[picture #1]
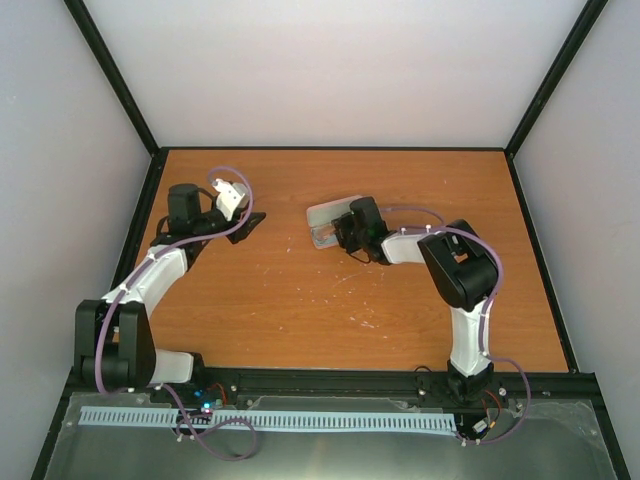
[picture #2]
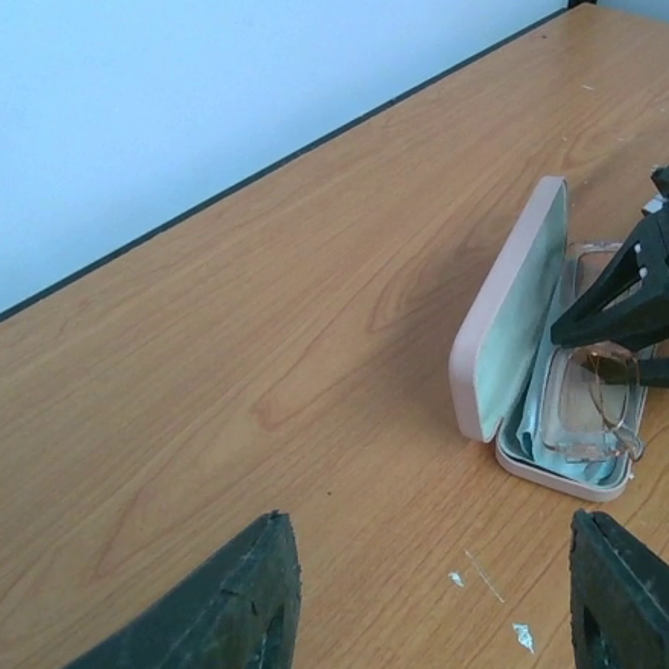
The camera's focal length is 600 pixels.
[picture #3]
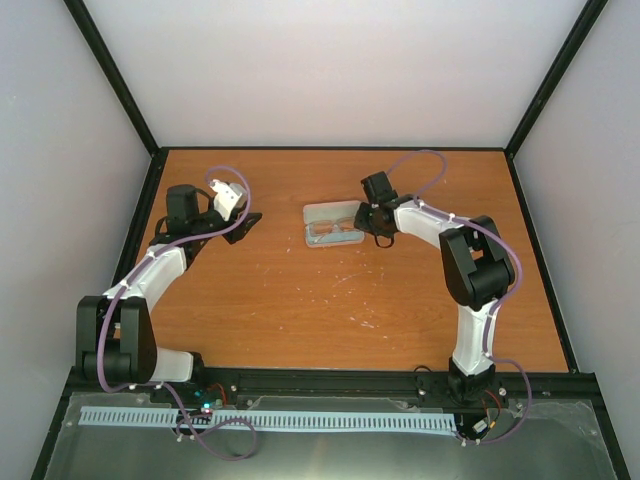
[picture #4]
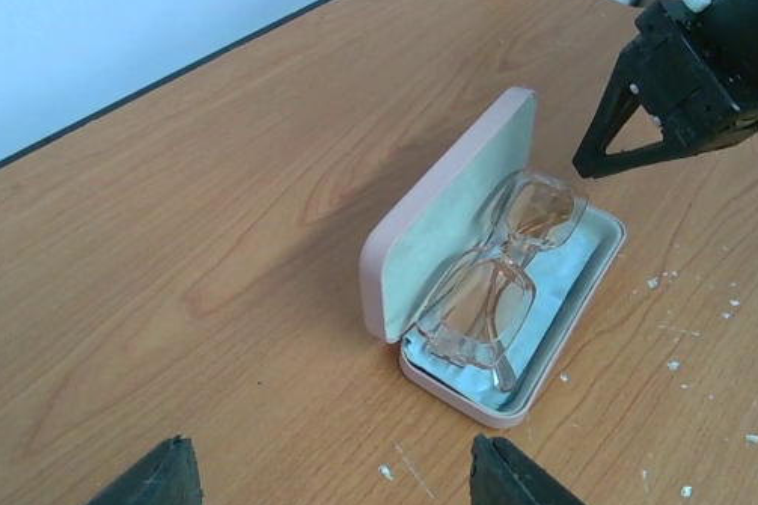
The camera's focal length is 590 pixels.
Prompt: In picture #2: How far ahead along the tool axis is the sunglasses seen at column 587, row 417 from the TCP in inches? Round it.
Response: 7 inches

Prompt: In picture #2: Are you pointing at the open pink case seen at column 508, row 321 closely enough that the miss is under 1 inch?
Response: no

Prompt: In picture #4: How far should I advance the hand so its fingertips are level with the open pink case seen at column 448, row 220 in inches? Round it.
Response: 8 inches

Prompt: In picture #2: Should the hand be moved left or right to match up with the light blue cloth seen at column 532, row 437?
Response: right

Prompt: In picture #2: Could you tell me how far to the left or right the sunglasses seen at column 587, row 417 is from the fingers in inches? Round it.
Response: right 3 inches

